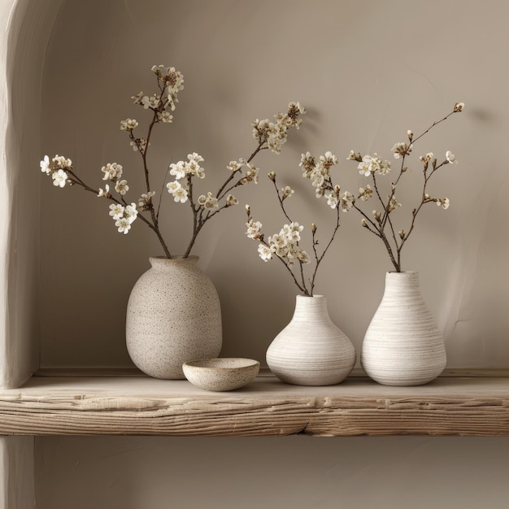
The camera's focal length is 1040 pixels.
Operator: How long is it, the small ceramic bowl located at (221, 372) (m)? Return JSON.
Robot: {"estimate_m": 0.11}
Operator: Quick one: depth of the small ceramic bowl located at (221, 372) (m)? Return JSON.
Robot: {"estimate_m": 1.54}
